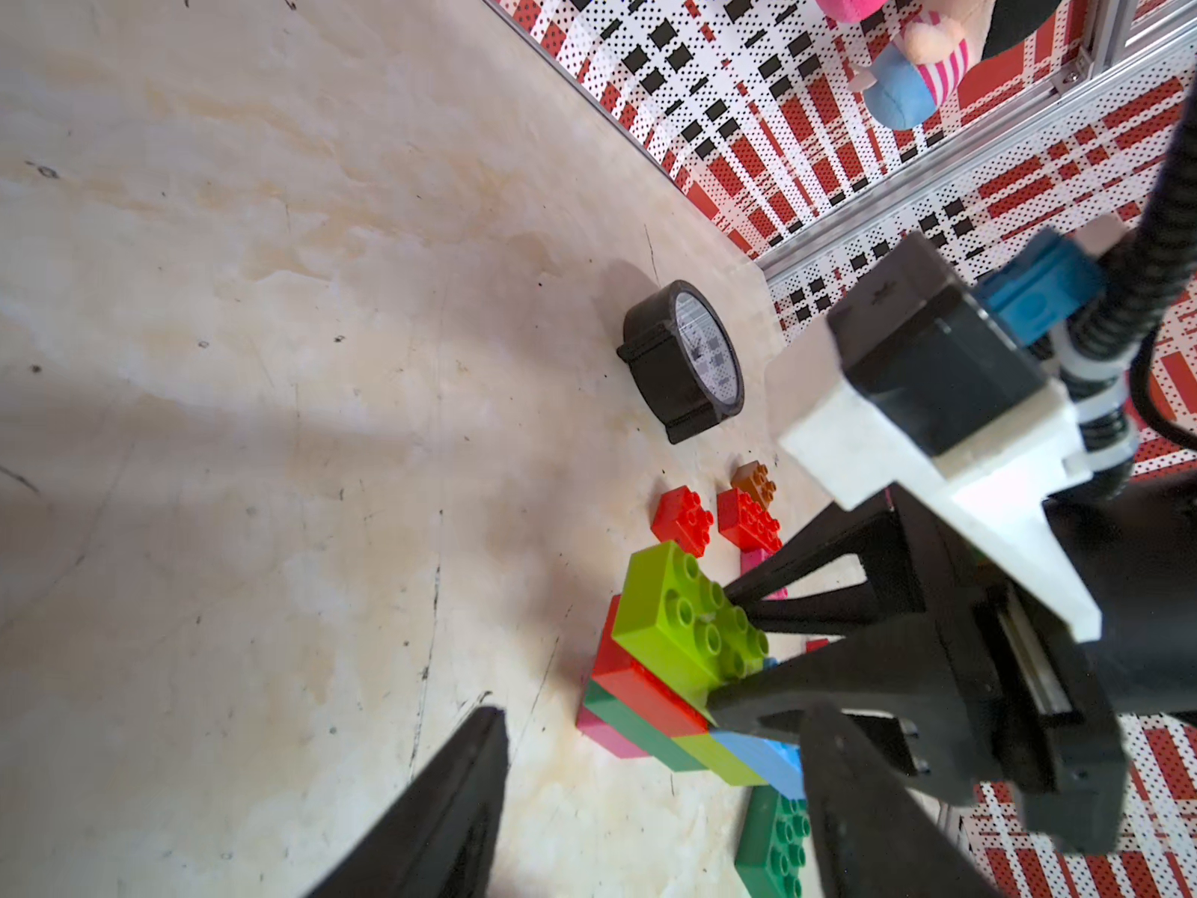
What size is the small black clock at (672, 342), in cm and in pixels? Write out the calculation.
Actual size ≈ 9.7 cm
Edges: (646, 298), (719, 423)
Apparent size = √((719 − 646)² + (423 − 298)²) = 145 px
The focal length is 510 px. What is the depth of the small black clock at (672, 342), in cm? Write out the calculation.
Depth = focal length × actual size / apparent size = 510 × 9.7 / 145 = 34.1 cm
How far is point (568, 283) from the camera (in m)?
0.327
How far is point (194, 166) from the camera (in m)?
0.167
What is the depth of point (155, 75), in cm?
16.6
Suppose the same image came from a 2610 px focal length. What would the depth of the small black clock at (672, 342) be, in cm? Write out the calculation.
Depth = focal length × actual size / apparent size = 2610 × 9.7 / 145 = 174.6 cm
